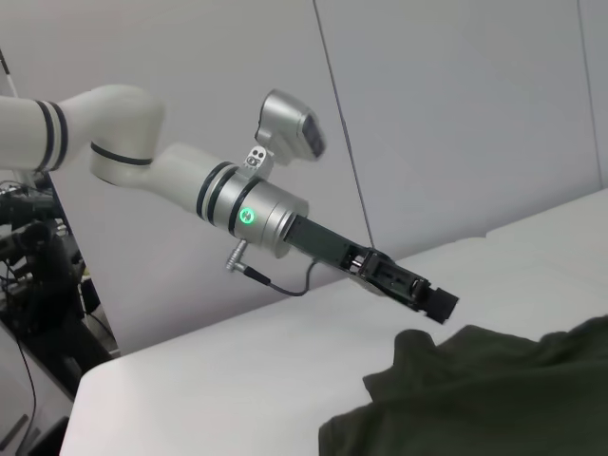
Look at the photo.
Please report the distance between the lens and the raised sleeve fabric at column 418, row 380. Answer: That's 53.4 centimetres.
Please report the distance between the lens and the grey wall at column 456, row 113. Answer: That's 83.8 centimetres.
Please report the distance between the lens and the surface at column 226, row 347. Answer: That's 73.1 centimetres.
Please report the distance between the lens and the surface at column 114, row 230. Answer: That's 79.3 centimetres.
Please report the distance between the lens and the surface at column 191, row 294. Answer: That's 83.6 centimetres.
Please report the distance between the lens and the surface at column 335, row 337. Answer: That's 67.4 centimetres.
